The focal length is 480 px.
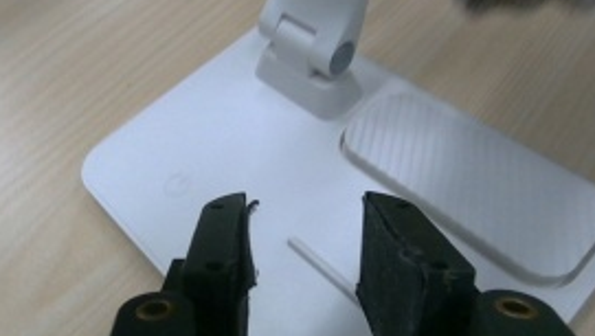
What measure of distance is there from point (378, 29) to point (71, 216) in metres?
0.17

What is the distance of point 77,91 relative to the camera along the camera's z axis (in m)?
0.24

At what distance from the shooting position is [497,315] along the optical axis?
6.7 cm

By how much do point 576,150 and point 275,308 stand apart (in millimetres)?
135

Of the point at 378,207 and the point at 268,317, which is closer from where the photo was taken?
the point at 378,207

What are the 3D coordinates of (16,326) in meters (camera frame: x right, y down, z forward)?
(-0.102, 0.057, 0.163)

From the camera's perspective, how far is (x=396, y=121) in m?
0.18

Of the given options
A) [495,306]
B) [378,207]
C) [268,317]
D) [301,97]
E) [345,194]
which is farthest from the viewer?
[301,97]

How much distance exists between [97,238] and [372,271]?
0.13 m

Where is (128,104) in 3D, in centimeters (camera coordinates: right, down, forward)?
(-8.2, -3.1, 22.8)

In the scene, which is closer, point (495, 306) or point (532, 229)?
point (495, 306)

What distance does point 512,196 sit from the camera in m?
0.16

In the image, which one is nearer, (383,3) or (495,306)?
(495,306)

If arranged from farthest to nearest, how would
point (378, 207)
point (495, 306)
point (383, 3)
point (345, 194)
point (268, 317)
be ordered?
point (383, 3) → point (345, 194) → point (268, 317) → point (378, 207) → point (495, 306)

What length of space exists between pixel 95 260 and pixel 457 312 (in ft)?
0.48

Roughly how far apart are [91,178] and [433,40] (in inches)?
6.72

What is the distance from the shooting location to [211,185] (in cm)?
17.8

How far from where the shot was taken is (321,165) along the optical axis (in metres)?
0.18

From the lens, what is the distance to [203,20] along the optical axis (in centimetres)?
26.4

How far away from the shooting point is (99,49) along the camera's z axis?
256mm

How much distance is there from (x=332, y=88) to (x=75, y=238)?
0.12 meters

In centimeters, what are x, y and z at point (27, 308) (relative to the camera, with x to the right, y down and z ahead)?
(-10.0, 5.2, 16.7)

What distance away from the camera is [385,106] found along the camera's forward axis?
0.19 metres
